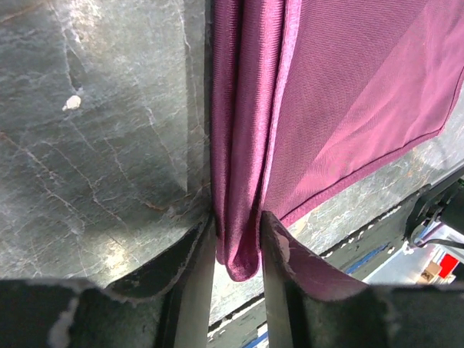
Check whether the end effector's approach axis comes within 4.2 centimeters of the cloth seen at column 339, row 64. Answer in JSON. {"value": false}
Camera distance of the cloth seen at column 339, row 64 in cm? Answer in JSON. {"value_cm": 14.9}
